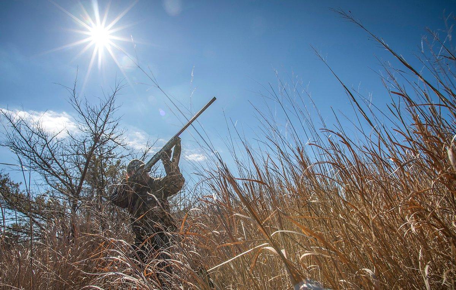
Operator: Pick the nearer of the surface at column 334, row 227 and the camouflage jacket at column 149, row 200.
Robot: the surface at column 334, row 227
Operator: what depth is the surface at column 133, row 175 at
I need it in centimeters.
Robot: 291.0 cm
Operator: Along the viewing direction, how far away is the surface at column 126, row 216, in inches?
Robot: 106.4 in
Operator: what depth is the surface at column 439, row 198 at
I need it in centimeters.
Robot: 98.6 cm
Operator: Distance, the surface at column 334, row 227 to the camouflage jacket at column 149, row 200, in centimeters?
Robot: 223.0 cm
